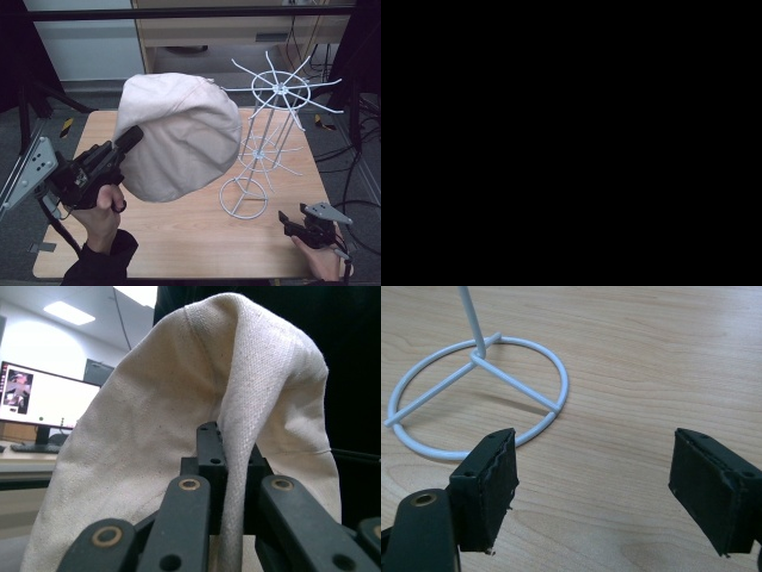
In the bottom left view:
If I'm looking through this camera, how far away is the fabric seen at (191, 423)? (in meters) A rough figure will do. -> about 0.17 meters
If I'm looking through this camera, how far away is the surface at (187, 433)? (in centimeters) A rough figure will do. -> about 17 centimeters
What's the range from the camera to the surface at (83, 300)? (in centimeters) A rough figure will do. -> about 351 centimeters
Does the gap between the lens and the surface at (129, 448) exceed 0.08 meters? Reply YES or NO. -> YES
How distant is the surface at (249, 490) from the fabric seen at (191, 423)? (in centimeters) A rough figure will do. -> about 9 centimeters
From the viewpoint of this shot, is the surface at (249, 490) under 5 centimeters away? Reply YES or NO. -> NO
